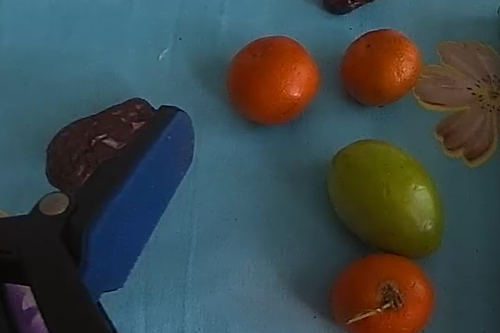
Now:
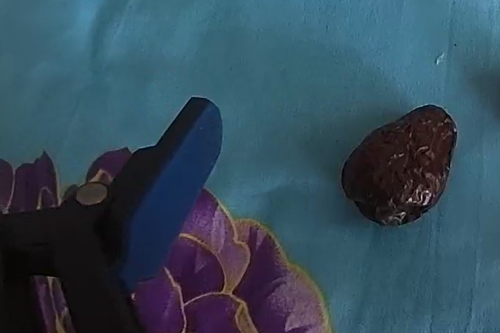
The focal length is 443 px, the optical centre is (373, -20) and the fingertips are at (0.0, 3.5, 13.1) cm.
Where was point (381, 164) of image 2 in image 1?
[64, 153]
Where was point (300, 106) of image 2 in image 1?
[37, 107]
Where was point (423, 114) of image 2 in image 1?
[119, 106]
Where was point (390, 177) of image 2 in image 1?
[67, 164]
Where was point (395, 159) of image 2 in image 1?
[75, 148]
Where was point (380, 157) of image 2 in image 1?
[64, 147]
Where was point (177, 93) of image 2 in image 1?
out of view
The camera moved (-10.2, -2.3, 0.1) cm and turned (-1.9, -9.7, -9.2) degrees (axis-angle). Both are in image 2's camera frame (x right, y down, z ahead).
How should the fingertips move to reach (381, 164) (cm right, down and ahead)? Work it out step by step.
Match in image 1: (64, 153)
Lens distortion: too large to triangulate
Depth ~ 14.3 cm
Right of the camera ~ 0.3 cm
Down from the camera ~ 6.3 cm
From the fingertips = (right, down, depth) - fingertips = (0.3, 6.3, 14.3) - (0.0, 3.5, 13.1) = (0.3, 2.8, 1.2) cm
Would closing now pinch that exact spot? no
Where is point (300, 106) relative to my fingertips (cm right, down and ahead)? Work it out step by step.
Match in image 1: (37, 107)
Lens distortion: too large to triangulate
Depth ~ 17.7 cm
Right of the camera ~ -3.1 cm
Down from the camera ~ 5.2 cm
From the fingertips = (right, down, depth) - fingertips = (-3.1, 5.2, 17.7) - (0.0, 3.5, 13.1) = (-3.1, 1.7, 4.6) cm
Would closing now pinch that exact spot? no
